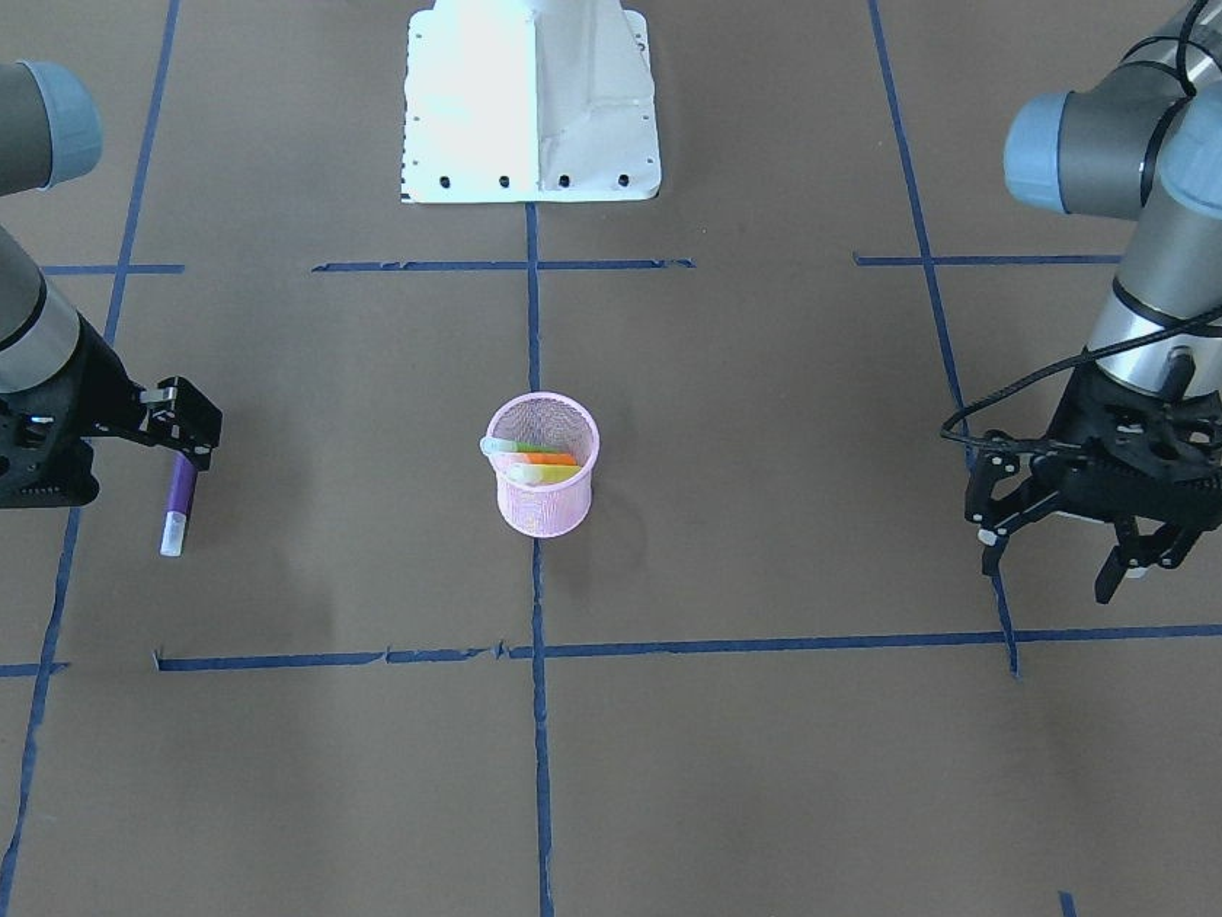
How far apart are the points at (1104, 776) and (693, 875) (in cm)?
34.6
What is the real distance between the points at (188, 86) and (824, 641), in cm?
87.7
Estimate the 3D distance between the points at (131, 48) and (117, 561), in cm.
60.4
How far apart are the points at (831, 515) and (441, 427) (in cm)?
36.1
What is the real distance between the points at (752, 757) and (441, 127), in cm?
71.2
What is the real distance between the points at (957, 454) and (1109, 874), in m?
0.37
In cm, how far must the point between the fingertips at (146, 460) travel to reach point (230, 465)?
11.6
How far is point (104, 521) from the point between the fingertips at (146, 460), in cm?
12.2
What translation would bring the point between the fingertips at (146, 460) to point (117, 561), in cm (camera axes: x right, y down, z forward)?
-5.8, 8.0, 7.3
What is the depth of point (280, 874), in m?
0.76
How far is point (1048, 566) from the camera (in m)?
0.89
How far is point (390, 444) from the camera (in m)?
0.91
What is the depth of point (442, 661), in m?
0.82
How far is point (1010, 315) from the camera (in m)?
1.00
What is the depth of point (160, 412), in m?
0.69
